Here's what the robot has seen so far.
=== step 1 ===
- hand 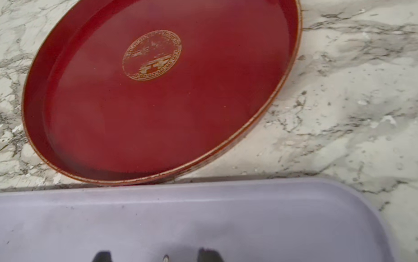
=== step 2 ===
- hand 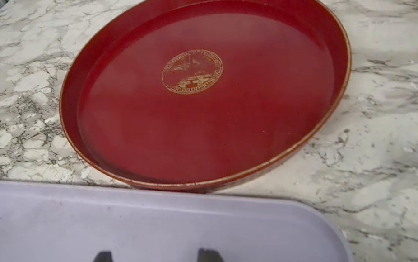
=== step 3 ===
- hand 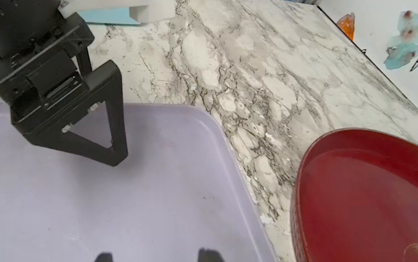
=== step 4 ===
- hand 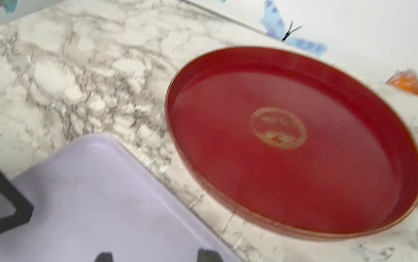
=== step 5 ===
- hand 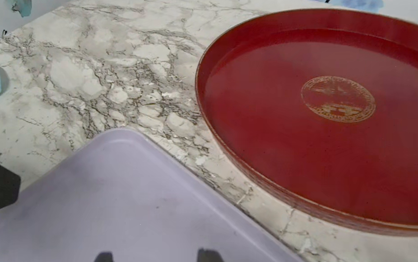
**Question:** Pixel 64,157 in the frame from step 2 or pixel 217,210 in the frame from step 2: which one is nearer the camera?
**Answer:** Pixel 217,210 in the frame from step 2

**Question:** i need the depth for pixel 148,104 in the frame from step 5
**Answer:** 14.0 inches

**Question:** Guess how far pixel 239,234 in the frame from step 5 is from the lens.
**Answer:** 10.0 inches

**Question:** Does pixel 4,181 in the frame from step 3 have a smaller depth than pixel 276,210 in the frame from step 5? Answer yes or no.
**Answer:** Yes

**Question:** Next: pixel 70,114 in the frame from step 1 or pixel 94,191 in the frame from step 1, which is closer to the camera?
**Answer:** Pixel 94,191 in the frame from step 1

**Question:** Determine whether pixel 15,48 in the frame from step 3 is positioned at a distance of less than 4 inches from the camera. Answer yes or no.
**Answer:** No

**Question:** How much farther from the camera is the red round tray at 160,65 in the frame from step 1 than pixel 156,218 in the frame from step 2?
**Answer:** 2.7 inches

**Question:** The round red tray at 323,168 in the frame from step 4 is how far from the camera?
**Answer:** 15.6 inches

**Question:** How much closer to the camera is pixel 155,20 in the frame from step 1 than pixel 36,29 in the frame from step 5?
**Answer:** 4.8 inches

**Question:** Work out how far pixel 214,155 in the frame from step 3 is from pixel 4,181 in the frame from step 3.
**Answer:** 7.6 inches

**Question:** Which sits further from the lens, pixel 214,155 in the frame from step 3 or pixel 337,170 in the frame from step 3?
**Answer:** Pixel 337,170 in the frame from step 3

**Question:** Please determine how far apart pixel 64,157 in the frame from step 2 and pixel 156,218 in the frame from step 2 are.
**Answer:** 5.0 inches

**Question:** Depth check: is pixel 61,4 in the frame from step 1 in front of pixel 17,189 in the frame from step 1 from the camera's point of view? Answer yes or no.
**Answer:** No

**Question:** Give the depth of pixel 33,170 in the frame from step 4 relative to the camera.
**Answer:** 12.2 inches

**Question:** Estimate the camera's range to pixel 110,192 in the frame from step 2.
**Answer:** 10.2 inches

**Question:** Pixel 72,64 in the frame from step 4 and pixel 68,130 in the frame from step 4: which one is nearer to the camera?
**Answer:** Pixel 68,130 in the frame from step 4

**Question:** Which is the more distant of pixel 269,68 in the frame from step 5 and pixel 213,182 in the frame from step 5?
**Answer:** Pixel 269,68 in the frame from step 5

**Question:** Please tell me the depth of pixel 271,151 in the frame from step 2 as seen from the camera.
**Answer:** 10.5 inches

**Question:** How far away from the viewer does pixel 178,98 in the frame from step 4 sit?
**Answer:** 17.1 inches

